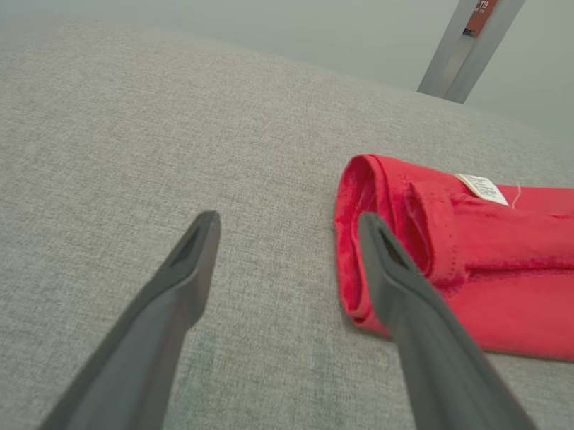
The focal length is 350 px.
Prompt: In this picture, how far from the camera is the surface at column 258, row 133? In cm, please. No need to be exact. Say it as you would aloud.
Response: twenty-four centimetres

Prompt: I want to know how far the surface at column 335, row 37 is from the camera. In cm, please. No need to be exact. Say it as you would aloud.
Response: sixty-one centimetres

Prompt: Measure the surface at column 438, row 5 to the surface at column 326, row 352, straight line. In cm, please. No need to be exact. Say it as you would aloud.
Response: sixty-three centimetres

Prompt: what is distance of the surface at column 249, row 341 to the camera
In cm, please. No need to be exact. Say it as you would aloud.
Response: fourteen centimetres

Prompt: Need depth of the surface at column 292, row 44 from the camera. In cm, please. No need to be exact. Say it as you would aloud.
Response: sixty-three centimetres

